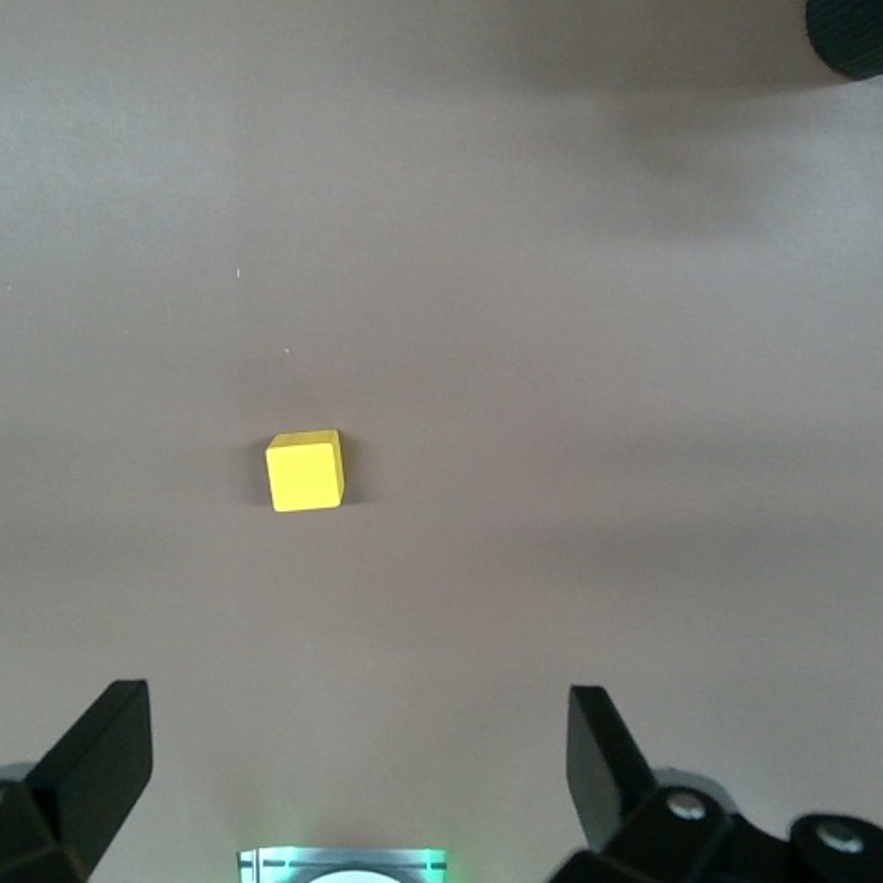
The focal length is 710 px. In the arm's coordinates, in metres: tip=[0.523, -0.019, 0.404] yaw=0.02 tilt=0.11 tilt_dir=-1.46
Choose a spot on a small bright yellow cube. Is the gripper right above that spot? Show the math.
Small bright yellow cube: at (304, 460)
Going straight down, the gripper lands at: (388, 406)
Offset right in the image ≈ -0.062 m
Offset up in the image ≈ -0.031 m
Image right, in the arm's axes = (cos(yaw), sin(yaw)) = (cos(0.02), sin(0.02)) = (1.000, 0.020)
Image up, in the arm's axes = (-sin(yaw), cos(yaw)) = (-0.020, 1.000)
Move = offset right * image right + offset up * image up = -0.062 * (1.000, 0.020) + (-0.031) * (-0.020, 1.000) = (-0.061, -0.032) m
New position = tip + move = (0.523, -0.019) + (-0.061, -0.032) = (0.462, -0.051) m
Distance to move = sqrt((-0.061)^2 + (-0.032)^2) = 0.069 m
Lined up (within 0.02 m)? 0.069 >= 0.02, so no
